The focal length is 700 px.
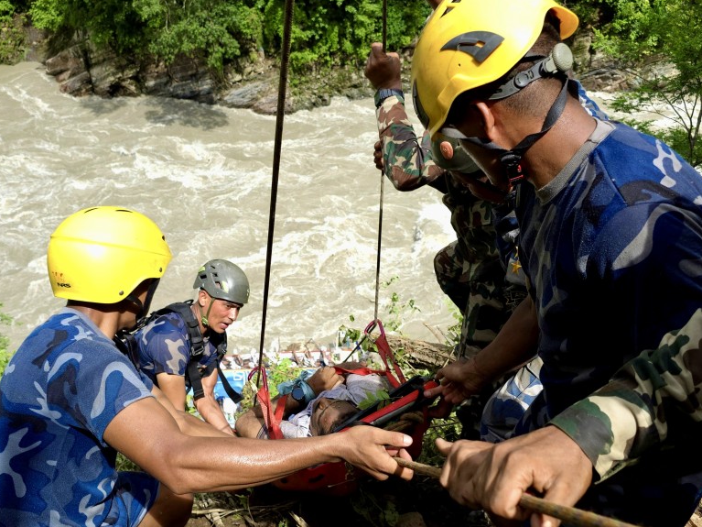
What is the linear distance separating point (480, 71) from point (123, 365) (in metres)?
1.59

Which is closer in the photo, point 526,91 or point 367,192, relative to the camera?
point 526,91

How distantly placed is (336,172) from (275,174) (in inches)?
578

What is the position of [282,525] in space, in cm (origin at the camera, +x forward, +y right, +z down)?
(394, -39, 148)

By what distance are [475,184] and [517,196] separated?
0.49m

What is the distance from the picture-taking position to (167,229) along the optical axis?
50.4ft

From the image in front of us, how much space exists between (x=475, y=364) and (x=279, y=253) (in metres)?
11.5

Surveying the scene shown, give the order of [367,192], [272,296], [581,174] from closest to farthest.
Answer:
[581,174]
[272,296]
[367,192]

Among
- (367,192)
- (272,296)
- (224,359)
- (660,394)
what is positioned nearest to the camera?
(660,394)

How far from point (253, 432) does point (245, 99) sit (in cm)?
1823

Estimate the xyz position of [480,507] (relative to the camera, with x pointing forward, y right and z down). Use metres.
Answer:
(1.57, 0.29, 0.54)

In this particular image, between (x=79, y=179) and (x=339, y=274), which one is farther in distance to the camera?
(x=79, y=179)

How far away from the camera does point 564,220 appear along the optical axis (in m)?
2.11

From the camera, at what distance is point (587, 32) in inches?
919

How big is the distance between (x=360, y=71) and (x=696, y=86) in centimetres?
1313

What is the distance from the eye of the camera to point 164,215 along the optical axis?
52.1 ft

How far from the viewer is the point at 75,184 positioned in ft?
56.2

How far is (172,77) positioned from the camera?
21.5m

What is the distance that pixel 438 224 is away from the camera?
15.5 meters

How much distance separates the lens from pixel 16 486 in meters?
2.66

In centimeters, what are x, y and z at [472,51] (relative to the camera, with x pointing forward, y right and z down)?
(214, 37, -64)

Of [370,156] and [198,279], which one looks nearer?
[198,279]

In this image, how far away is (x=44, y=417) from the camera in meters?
2.56
